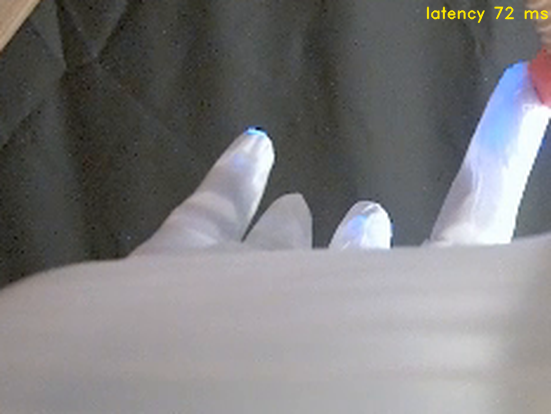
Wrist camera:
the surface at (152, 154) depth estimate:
579 mm
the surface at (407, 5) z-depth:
531 mm
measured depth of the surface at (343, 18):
535 mm
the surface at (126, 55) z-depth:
554 mm
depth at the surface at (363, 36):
538 mm
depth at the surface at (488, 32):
537 mm
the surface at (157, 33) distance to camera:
546 mm
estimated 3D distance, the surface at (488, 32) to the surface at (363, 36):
138 mm
